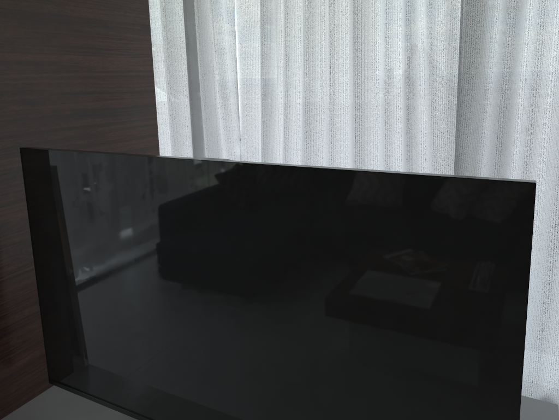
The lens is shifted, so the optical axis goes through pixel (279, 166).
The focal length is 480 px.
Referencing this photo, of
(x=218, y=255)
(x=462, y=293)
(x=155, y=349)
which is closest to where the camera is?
(x=462, y=293)

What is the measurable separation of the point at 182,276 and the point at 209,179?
0.83 feet

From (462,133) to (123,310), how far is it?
149 cm

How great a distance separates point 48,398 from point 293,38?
5.83 feet

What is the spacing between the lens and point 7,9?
4.41 ft

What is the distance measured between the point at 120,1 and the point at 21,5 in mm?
388

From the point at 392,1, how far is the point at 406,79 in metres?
0.35

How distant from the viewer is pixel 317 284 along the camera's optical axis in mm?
935

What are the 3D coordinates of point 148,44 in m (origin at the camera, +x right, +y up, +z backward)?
(-0.50, 0.47, -1.83)

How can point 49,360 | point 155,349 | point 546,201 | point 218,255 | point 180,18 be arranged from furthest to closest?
point 180,18, point 546,201, point 49,360, point 155,349, point 218,255

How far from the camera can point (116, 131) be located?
171 centimetres

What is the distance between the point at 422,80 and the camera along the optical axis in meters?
2.11

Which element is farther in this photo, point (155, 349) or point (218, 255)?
point (155, 349)

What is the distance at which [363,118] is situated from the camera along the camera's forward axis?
2.22m

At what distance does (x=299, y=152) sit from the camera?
8.12ft

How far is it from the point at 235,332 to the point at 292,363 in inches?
5.7

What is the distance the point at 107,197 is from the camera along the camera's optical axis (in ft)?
3.84

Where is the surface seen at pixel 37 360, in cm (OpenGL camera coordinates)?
(-75, -60, -149)

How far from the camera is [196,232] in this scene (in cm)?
106

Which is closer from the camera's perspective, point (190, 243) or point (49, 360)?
point (190, 243)

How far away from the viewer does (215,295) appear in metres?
1.06

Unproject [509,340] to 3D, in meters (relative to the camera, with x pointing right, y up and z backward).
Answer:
(0.37, -0.28, -0.78)

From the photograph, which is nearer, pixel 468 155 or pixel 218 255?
pixel 218 255
